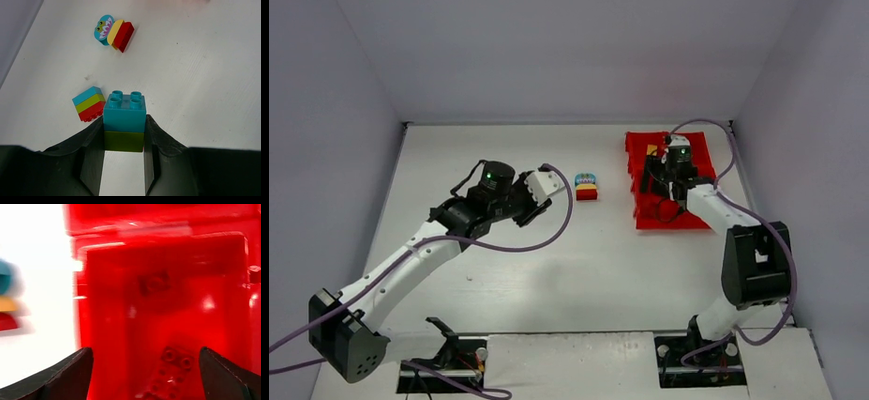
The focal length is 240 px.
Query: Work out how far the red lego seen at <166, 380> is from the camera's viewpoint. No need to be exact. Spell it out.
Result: Twenty-one centimetres.
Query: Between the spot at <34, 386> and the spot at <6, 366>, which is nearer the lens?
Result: The spot at <34, 386>.
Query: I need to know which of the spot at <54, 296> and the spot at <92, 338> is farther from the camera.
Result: The spot at <54, 296>.
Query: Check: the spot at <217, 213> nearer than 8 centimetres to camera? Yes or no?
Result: No.
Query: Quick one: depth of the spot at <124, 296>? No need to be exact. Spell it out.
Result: Twenty-three centimetres.
